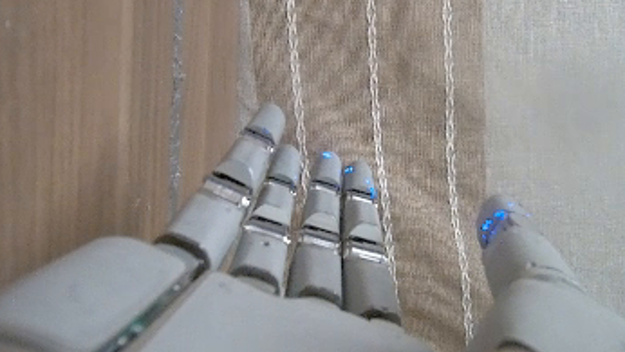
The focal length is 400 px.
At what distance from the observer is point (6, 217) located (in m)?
0.128

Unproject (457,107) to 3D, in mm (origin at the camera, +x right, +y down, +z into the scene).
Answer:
(205, -88, 551)

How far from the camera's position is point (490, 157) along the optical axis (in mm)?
556

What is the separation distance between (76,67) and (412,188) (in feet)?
1.494

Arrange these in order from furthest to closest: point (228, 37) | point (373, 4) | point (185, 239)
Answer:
point (373, 4)
point (228, 37)
point (185, 239)

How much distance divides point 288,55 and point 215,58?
15.6 cm

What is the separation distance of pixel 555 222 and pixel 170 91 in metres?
0.550

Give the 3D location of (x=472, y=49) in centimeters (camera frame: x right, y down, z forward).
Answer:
(22.2, -16.0, 54.6)

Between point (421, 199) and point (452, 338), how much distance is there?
0.653 ft

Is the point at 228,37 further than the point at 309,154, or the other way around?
the point at 309,154

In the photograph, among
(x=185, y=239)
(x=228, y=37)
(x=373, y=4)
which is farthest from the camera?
(x=373, y=4)

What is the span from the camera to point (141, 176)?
0.229 m

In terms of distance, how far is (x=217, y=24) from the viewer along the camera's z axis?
0.405 metres

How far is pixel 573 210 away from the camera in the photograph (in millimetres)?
564

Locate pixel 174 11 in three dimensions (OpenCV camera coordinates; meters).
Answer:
(-0.086, -0.096, 0.277)

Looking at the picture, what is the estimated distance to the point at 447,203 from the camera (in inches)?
21.98

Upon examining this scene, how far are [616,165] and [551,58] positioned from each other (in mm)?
181

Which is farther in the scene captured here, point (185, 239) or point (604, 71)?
point (604, 71)

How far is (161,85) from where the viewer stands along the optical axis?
25.8 centimetres

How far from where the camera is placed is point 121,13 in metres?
0.202

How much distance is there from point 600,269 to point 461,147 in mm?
288

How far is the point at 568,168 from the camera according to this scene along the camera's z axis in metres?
0.560

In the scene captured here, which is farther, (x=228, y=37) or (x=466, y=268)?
(x=466, y=268)
